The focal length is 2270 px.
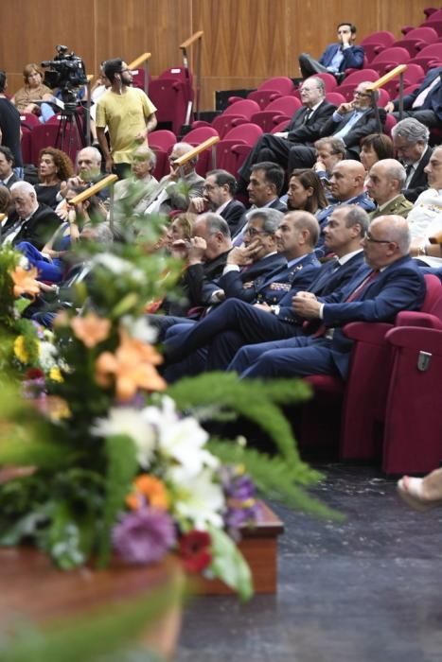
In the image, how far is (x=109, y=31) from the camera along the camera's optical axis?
20.5 metres

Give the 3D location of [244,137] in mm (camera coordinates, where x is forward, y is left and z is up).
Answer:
(14718, -154, 1256)

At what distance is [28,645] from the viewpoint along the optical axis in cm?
161

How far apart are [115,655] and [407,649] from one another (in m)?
2.37

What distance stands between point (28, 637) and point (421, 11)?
67.0 feet

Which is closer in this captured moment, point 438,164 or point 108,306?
point 108,306

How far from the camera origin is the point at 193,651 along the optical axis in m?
3.88

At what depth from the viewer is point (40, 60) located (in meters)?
20.7

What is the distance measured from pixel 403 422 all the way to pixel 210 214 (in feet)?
8.67

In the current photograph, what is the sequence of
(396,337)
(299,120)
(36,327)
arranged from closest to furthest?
(36,327) < (396,337) < (299,120)

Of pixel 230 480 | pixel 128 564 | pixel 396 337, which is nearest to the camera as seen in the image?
pixel 128 564

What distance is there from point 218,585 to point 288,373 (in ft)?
10.8

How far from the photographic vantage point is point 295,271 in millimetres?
8677

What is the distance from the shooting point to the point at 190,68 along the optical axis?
21024 mm

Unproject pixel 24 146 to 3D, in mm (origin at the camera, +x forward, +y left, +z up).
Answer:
(17090, 1484, 1395)

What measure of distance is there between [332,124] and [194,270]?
12.9 ft

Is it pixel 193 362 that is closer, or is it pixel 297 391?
pixel 297 391

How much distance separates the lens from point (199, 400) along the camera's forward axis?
10.7 feet

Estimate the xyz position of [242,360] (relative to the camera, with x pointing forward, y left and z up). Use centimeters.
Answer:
(805, -8, -11)

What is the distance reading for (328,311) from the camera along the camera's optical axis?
753 centimetres

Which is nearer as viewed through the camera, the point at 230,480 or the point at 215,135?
the point at 230,480

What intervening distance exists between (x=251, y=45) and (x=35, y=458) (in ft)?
60.6

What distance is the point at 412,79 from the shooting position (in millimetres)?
14996
